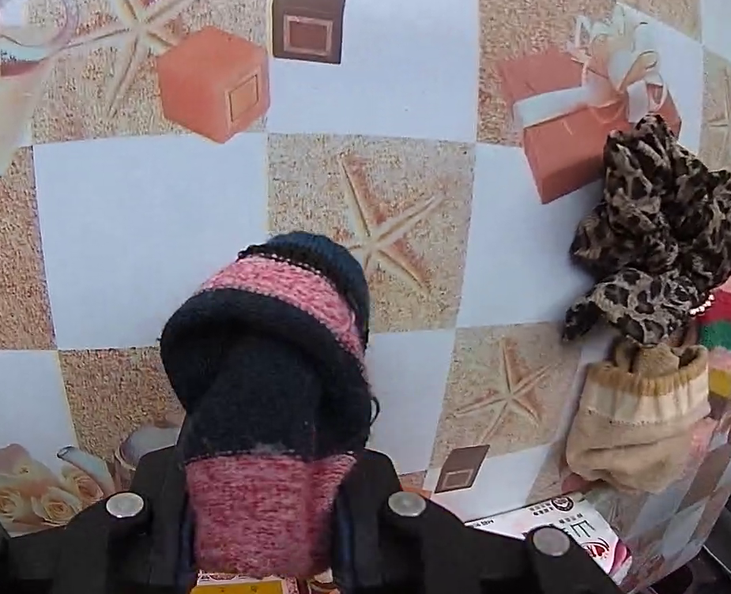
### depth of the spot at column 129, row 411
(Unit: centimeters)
approximately 14.1 cm

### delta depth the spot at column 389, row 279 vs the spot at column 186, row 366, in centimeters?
approximately 6.7 cm

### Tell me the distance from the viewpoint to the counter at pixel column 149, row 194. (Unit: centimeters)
approximately 12.0 cm

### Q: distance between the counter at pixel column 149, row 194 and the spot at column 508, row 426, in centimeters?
approximately 16.4 cm

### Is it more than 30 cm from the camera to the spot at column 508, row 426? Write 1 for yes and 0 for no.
0

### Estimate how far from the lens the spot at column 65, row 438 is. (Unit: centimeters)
approximately 13.8 cm

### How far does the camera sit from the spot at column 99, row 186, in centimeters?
approximately 11.5 cm

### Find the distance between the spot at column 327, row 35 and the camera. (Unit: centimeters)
approximately 12.0 cm

